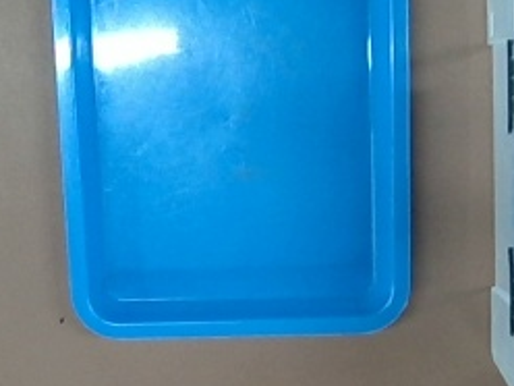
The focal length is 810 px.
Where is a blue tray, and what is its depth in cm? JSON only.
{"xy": [235, 316], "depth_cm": 64.4}
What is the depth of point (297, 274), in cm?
65.3
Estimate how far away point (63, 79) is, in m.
0.614
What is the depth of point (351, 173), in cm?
63.9
